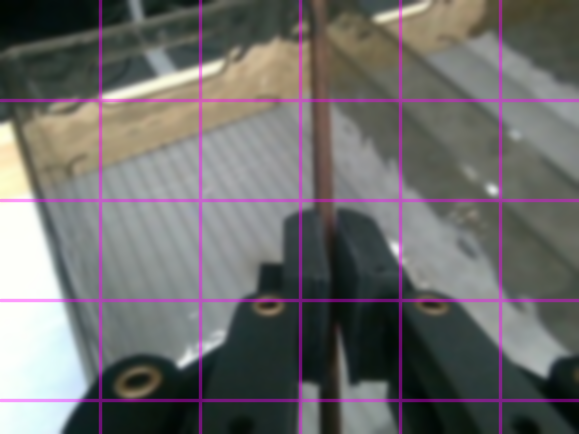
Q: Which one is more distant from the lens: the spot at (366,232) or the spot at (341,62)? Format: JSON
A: {"value": "spot at (341,62)"}
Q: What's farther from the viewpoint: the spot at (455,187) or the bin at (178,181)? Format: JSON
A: {"value": "bin at (178,181)"}
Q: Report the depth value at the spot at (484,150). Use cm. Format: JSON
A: {"value_cm": 19.1}
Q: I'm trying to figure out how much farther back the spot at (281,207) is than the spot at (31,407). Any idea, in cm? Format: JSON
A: {"value_cm": 6.3}
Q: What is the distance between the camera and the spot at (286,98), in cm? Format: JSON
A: {"value_cm": 27.7}
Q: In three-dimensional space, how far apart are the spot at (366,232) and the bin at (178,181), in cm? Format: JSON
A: {"value_cm": 17.2}
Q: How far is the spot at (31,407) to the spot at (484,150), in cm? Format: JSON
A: {"value_cm": 24.0}
